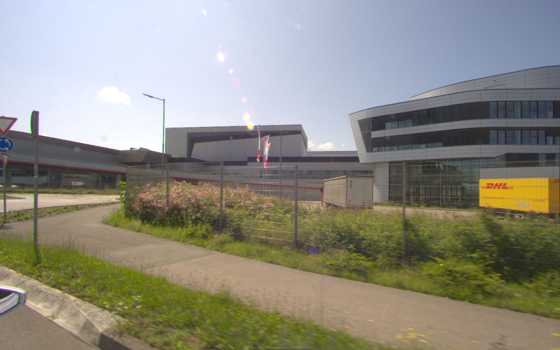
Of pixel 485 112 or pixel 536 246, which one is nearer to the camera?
pixel 536 246

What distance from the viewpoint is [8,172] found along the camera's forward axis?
2491 inches

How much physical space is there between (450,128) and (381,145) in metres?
12.0

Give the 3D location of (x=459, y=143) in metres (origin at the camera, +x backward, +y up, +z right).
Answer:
(-47.70, 5.92, 29.89)

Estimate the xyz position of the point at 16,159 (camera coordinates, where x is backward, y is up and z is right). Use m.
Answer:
(-53.25, 3.79, -49.15)

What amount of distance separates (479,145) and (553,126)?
1133cm

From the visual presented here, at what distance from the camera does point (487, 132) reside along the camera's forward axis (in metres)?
46.1

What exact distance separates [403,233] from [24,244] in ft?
25.7

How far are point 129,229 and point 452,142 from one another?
52.4 metres

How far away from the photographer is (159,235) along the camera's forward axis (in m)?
8.42

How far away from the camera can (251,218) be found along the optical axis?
937 cm

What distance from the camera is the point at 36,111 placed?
610 cm

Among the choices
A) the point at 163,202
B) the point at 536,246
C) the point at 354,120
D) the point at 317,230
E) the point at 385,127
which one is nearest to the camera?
the point at 536,246

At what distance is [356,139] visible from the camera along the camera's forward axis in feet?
199

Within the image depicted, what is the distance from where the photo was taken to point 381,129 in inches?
2218

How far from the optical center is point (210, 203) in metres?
9.41

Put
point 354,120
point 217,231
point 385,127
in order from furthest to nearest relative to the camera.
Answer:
point 354,120
point 385,127
point 217,231

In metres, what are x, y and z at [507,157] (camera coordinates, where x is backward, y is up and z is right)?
(-45.90, 3.45, 36.40)

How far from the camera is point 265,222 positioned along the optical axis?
9335 mm

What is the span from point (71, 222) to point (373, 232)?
10.4m

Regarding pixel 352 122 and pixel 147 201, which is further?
pixel 352 122

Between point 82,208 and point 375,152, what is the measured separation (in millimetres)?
50797

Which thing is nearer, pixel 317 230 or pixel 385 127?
pixel 317 230
